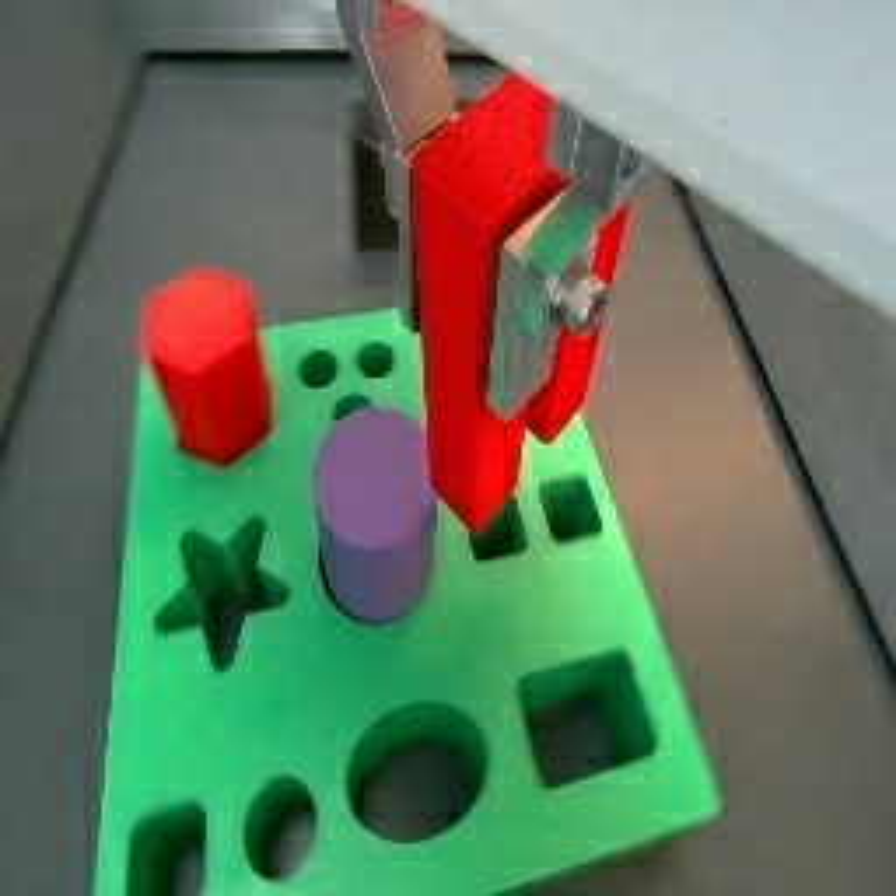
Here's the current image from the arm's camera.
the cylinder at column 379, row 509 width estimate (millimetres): 43
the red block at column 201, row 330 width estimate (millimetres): 43
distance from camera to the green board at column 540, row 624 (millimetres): 242
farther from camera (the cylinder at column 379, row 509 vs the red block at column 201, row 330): red block
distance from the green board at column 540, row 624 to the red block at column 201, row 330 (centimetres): 17.9
